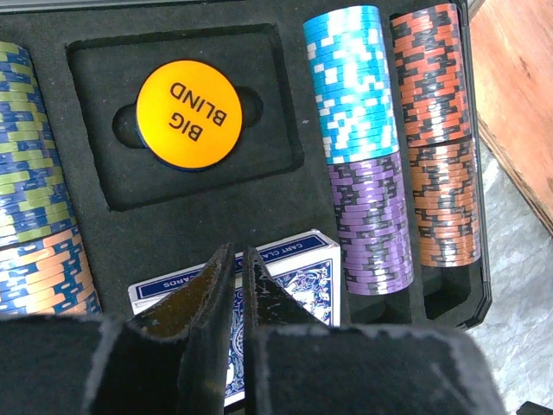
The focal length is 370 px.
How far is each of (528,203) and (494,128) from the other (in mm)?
90

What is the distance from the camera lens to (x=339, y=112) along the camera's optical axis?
0.175 m

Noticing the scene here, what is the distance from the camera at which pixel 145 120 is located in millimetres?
161

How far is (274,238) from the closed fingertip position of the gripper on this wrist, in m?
0.032

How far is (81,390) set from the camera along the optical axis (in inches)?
1.15

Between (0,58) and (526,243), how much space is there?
39.6 cm

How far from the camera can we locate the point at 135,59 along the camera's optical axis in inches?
6.13

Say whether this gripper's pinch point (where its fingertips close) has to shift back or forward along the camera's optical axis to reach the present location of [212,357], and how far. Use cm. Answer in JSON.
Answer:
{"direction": "back", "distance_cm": 6.5}

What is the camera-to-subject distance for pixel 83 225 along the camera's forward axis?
0.464 ft

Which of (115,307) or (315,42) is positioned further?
(315,42)

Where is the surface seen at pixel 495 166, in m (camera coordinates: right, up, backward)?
(0.181, 0.034, -0.318)

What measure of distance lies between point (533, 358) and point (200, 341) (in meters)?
0.415

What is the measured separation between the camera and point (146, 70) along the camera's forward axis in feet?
0.521

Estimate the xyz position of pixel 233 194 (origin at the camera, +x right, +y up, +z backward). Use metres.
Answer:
(-0.019, 0.006, -0.167)

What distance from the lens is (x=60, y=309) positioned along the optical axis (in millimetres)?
127

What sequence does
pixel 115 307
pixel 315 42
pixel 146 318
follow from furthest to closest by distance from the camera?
pixel 315 42, pixel 115 307, pixel 146 318

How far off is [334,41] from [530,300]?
1.058 ft

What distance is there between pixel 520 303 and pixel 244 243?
304 mm

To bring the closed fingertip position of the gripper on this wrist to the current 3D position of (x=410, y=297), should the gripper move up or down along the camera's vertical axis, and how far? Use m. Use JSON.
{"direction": "down", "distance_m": 0.034}

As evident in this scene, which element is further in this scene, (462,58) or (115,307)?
(462,58)

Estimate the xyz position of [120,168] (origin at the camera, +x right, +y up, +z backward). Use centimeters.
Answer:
(-6.7, 1.7, -15.6)

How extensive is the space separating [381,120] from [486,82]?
162mm

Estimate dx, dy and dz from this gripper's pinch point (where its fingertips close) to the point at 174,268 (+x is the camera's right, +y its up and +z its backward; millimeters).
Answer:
(-29, -8, -10)

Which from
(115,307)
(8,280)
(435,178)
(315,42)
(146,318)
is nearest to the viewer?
(146,318)

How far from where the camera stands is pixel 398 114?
20.2cm

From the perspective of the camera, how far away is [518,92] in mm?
301

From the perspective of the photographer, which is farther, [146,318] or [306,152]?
[306,152]
